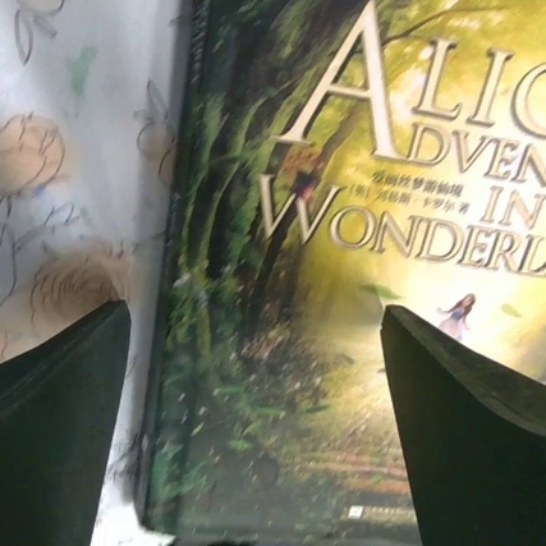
Range to the cover @ <480, 97>? Approx. 13.6 centimetres.
Do you need to move left to be aligned with the cover @ <480, 97>? No.
